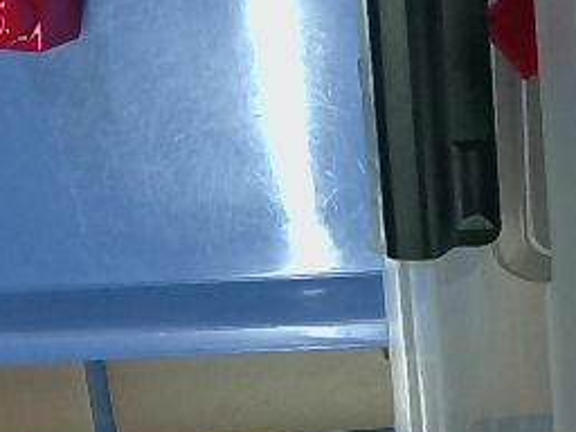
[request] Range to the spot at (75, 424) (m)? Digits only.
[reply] 0.530
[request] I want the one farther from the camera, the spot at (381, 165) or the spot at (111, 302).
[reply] spot at (111, 302)
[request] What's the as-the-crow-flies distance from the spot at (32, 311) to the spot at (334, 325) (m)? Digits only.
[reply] 0.138
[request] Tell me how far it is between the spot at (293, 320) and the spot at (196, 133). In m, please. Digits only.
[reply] 0.093
